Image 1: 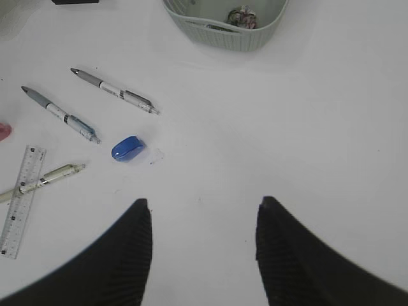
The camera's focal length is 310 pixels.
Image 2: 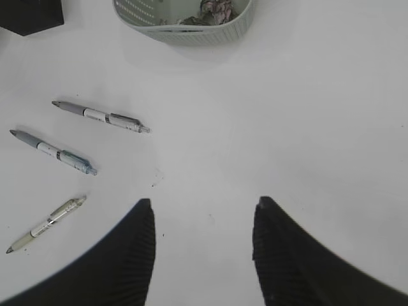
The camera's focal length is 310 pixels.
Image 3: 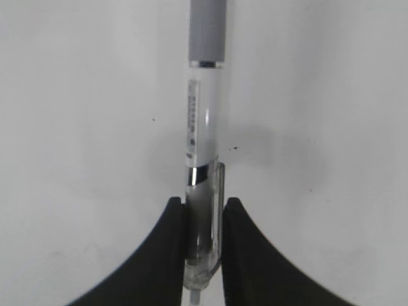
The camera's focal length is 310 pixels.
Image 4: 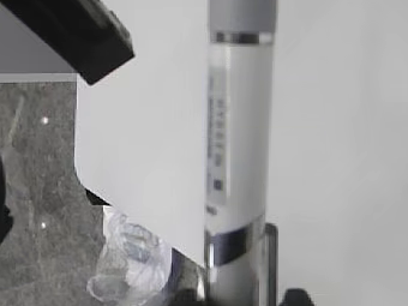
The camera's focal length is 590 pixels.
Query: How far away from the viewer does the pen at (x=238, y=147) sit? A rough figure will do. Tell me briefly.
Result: Roughly 96 mm from the viewpoint.
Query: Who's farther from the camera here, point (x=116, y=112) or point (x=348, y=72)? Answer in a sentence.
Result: The more distant is point (x=116, y=112).
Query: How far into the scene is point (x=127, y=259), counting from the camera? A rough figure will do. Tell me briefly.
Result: Close to 929 mm.
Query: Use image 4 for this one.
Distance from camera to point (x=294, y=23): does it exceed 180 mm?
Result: yes
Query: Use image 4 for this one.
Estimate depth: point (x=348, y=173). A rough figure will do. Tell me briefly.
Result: Roughly 432 mm from the viewpoint.
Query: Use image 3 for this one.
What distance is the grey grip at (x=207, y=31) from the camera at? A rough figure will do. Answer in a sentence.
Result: It's roughly 87 mm from the lens.
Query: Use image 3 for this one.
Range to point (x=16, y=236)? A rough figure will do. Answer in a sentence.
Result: Point (x=16, y=236) sits about 172 mm away.
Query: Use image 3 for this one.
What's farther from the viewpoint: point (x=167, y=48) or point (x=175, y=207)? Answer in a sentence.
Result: I'd go with point (x=167, y=48).
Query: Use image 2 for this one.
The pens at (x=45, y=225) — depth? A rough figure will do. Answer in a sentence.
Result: I'd say 443 mm.
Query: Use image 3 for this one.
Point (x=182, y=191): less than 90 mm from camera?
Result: no
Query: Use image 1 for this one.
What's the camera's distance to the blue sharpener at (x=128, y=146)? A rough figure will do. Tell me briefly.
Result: 411 mm.
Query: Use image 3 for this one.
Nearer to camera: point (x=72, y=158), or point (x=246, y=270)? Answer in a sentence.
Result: Point (x=246, y=270) is nearer the lens.
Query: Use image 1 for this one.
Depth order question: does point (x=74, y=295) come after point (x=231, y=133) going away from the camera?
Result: no
